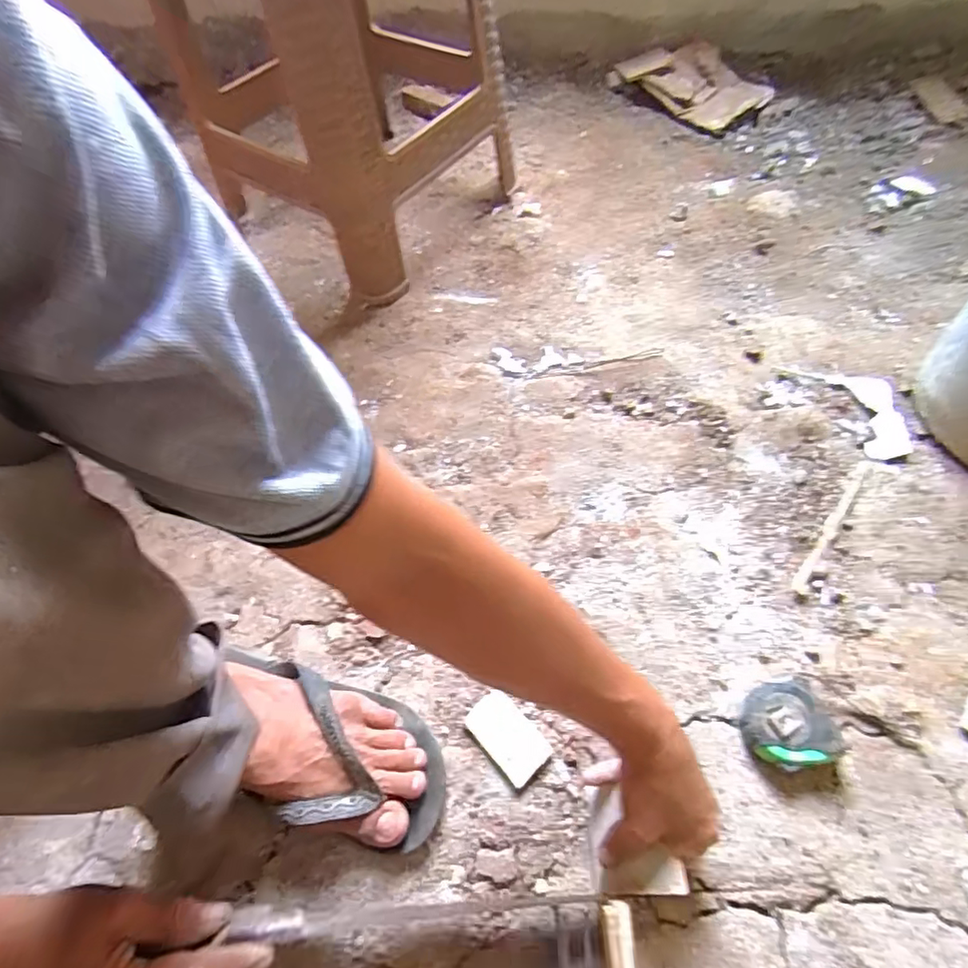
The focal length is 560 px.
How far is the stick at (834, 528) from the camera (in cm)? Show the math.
Endpoints: (867, 461), (794, 596)
True span ≈ 17.0 cm
Apparent span = √((867 - 794)² + (596 - 461)²) = 153 px
Distance = focal length · true span / apparent span = 560 · 17.0 / 153 = 62.2 cm
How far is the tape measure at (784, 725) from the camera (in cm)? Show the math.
Endpoints: (738, 727), (838, 728)
True span ≈ 8.9 cm
Apparent span = √((838 - 738)² + (728 - 727)²) = 100 px
Distance = focal length · true span / apparent span = 560 · 8.9 / 100 = 49.8 cm
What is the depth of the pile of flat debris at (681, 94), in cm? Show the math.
Endpoints: (607, 77), (773, 96)
True span ≈ 33.8 cm
Apparent span = √((773 - 607)² + (96 - 77)²) = 167 px
Distance = focal length · true span / apparent span = 560 · 33.8 / 167 = 113.3 cm
